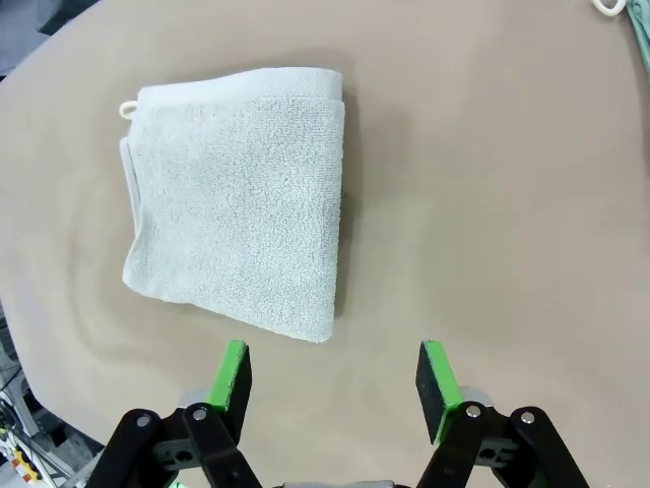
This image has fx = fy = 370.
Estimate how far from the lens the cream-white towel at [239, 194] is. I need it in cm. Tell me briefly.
Depth: 23.8 centimetres.
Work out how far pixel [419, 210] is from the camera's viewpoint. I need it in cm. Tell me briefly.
It's 22.6 centimetres away.
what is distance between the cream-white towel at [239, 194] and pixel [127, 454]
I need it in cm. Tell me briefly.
That's roughly 18.4 centimetres.
